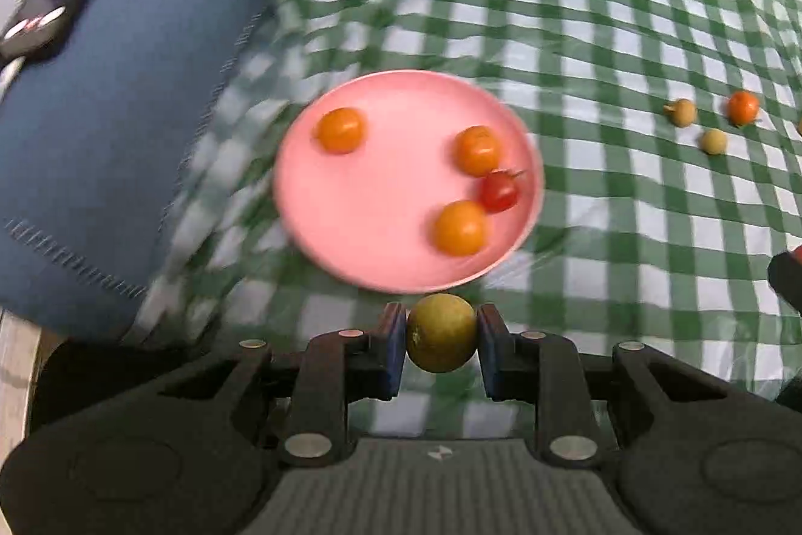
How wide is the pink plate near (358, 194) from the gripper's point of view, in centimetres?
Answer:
The pink plate near (358, 194) is approximately 20.0 cm in width.
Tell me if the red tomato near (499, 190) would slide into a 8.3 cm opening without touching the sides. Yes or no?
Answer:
yes
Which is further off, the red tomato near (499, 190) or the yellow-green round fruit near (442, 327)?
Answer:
Of the two, the red tomato near (499, 190) and the yellow-green round fruit near (442, 327), the farther is the red tomato.
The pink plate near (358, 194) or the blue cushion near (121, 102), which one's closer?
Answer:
Of the blue cushion near (121, 102) and the pink plate near (358, 194), the lower depth value goes to the blue cushion.
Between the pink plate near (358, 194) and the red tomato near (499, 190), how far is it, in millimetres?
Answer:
Measured in 3D, the distance from the red tomato near (499, 190) to the pink plate near (358, 194) is 106 mm.
